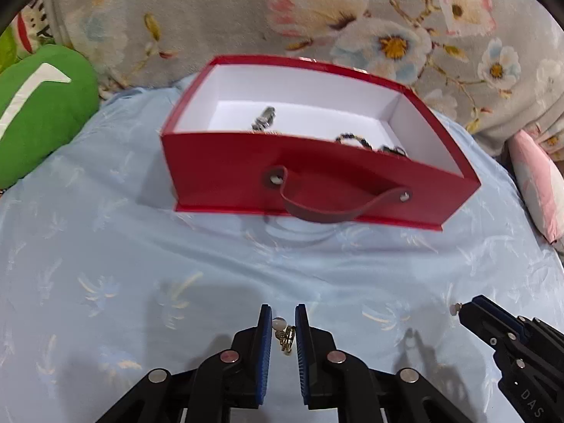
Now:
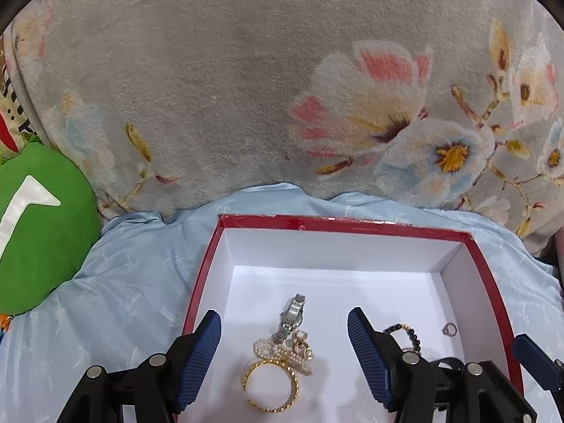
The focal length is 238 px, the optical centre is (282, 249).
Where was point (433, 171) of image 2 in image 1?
[378, 55]
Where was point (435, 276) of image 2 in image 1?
[384, 123]
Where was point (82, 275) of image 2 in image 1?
[80, 135]
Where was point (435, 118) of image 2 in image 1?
[377, 18]
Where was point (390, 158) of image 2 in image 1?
[343, 44]
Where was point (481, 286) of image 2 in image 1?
[419, 115]
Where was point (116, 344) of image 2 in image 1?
[111, 156]
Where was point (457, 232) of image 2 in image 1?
[395, 83]
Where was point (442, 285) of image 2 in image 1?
[389, 128]
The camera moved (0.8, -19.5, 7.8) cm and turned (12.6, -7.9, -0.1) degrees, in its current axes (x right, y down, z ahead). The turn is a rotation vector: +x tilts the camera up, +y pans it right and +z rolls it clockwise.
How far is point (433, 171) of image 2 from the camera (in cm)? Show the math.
Same point in image 1: (378, 55)
Lens distortion: too large to triangulate
Depth ≈ 31.4 cm
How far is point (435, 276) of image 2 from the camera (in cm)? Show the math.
Same point in image 1: (384, 123)
Lens distortion: too large to triangulate
Depth ≈ 30.9 cm
